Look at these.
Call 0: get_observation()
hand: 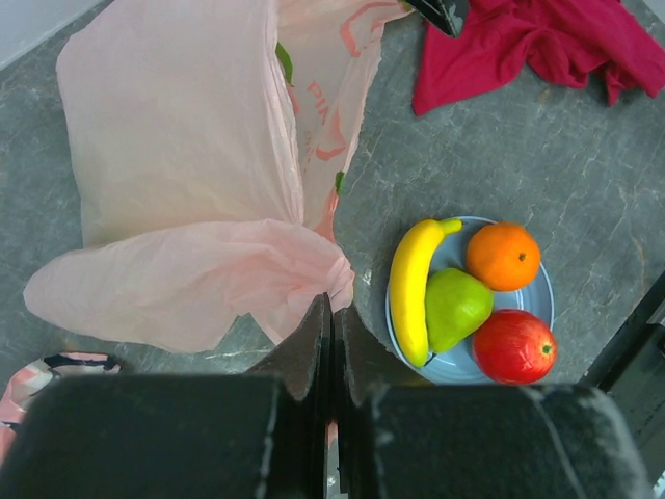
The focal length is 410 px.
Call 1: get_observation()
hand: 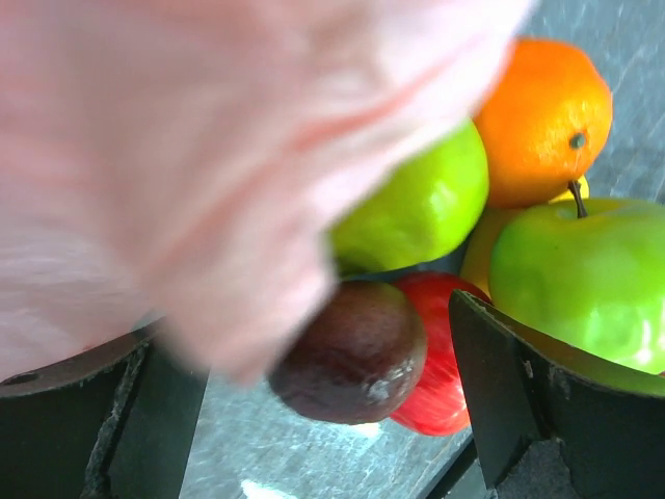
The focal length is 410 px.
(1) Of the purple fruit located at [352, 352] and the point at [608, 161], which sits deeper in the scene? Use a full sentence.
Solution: Of the purple fruit located at [352, 352] and the point at [608, 161], the more distant from the viewpoint is the point at [608, 161].
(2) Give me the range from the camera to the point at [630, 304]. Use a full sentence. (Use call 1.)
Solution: The point at [630, 304] sits 138 millimetres from the camera.
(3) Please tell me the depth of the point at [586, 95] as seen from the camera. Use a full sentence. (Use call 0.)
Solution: From the lens, the point at [586, 95] is about 538 millimetres away.
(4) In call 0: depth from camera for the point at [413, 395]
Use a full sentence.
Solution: The image puts the point at [413, 395] at a depth of 33 millimetres.
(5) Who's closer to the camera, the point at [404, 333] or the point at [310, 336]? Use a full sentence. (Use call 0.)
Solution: The point at [404, 333] and the point at [310, 336] differ in depth, and the closer of them is the point at [310, 336].
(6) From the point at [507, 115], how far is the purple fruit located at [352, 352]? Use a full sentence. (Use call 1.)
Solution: The Euclidean distance from the point at [507, 115] to the purple fruit located at [352, 352] measures 112 millimetres.
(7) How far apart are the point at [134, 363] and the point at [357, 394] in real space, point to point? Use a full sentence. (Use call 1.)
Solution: distance from the point at [134, 363] to the point at [357, 394] is roughly 77 millimetres
